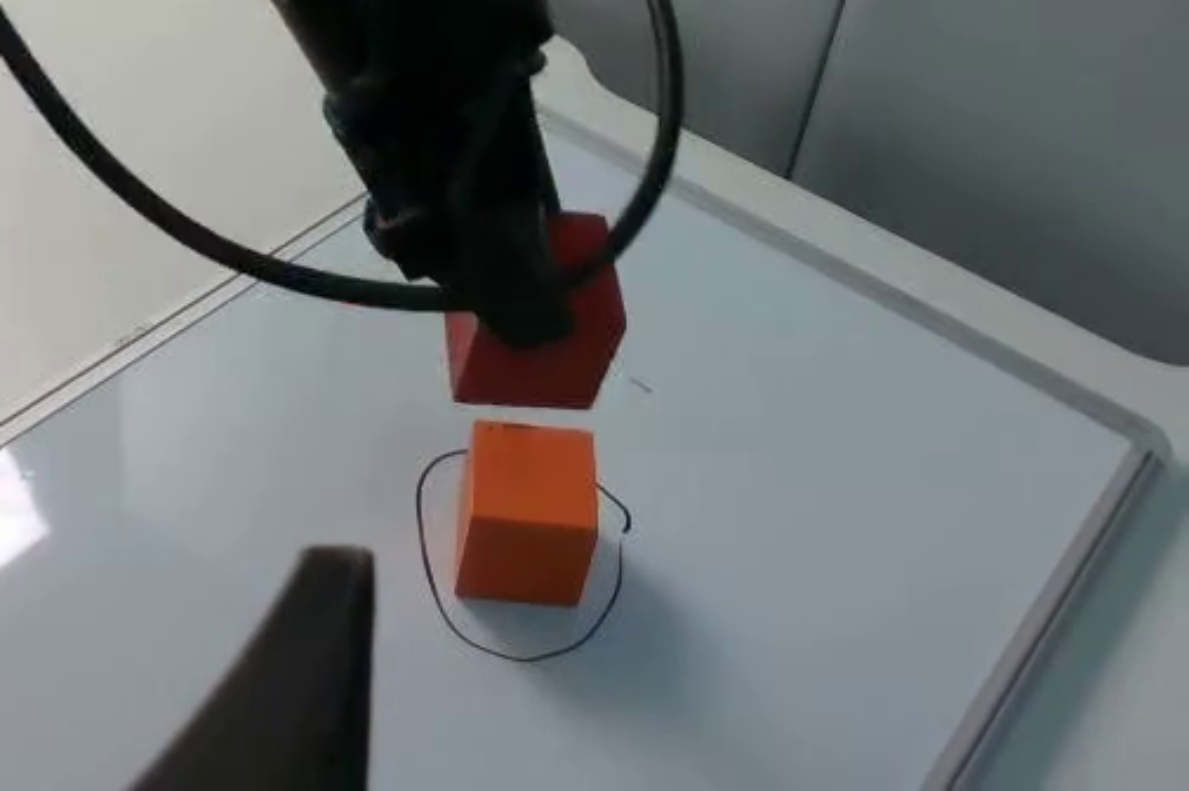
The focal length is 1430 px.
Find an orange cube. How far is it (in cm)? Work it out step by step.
Position in the image: (526, 519)
Endpoints: (520, 602), (537, 426)
Size in pixels = sqrt((537 - 520)^2 + (602 - 426)^2) = 177 px
Actual size ≈ 6.9 cm
Depth = focal length * actual size / size in pixels = 1430 * 6.9 / 177 = 55.7 cm
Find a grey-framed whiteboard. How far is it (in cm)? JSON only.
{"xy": [877, 507], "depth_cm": 62.2}
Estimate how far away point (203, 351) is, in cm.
66.0
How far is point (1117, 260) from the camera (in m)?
0.782
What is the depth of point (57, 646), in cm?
53.4
